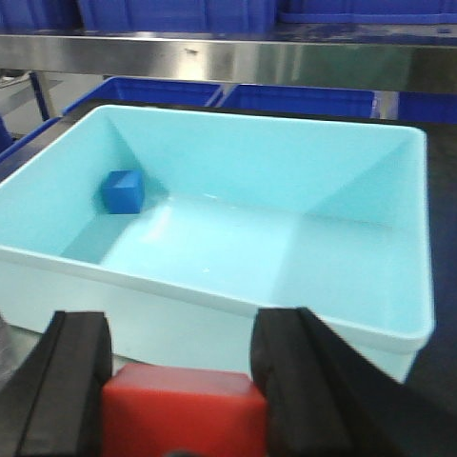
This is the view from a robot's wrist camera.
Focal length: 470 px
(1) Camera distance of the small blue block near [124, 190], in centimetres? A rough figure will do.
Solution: 49 centimetres, roughly.
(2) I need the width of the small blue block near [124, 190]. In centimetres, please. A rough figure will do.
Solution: Maybe 5 centimetres.
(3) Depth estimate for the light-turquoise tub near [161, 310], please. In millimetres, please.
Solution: I'd estimate 305 millimetres.
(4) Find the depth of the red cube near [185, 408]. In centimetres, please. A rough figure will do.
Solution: Close to 10 centimetres.
